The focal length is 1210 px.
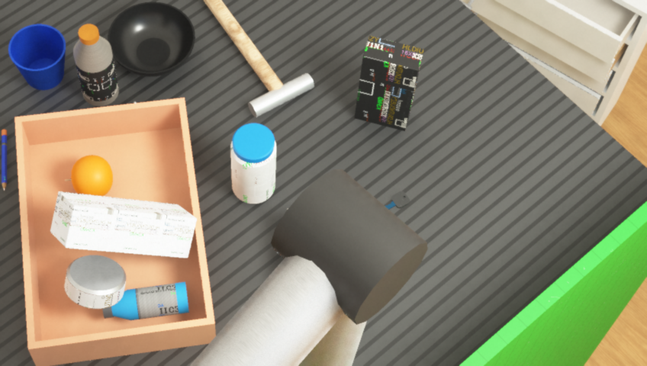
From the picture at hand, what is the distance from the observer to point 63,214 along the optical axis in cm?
170.3

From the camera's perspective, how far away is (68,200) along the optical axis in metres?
1.696

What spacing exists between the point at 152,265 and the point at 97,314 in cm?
11.0

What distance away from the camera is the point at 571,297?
5.432 ft

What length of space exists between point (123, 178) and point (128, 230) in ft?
0.614

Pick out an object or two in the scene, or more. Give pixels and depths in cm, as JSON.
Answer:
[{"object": "bottle", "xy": [150, 302], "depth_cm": 174.8}, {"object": "cup", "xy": [39, 55], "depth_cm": 198.0}]

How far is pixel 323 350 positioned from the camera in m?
1.259

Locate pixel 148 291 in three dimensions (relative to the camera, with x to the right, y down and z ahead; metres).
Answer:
(-0.254, 0.158, 1.755)

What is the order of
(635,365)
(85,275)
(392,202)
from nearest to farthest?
1. (85,275)
2. (392,202)
3. (635,365)

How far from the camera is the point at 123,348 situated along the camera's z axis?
5.691ft

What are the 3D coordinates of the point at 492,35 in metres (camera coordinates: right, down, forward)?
(0.288, -0.252, 2.060)

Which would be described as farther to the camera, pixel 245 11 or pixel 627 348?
pixel 627 348

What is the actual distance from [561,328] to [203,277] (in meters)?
0.543

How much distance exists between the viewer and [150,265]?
5.981ft

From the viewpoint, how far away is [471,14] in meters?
2.079

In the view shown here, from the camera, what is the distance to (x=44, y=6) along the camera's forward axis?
6.698 feet

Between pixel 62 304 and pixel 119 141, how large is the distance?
28.7cm
